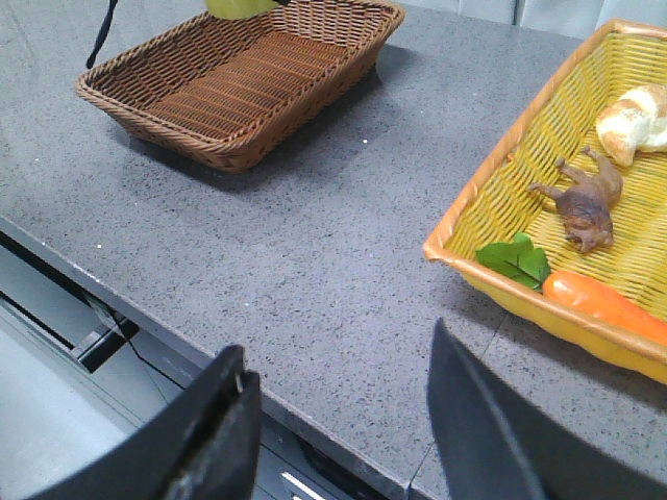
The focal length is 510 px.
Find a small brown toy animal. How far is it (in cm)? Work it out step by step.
Pixel: (585, 205)
Edges: (558, 161), (612, 231)
Apparent span = sqrt((612 - 558)**2 + (231 - 161)**2) = 88 px
Real span ~ 7.5 cm
Distance from the camera = focal length * real span / apparent span = 510 * 7.5 / 88 = 43.5 cm
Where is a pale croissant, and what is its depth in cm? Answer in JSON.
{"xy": [631, 125], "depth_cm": 46.6}
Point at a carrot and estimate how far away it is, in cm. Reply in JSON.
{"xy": [575, 291], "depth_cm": 34.8}
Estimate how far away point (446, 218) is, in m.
0.38
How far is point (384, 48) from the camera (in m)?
0.71
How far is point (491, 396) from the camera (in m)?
0.09
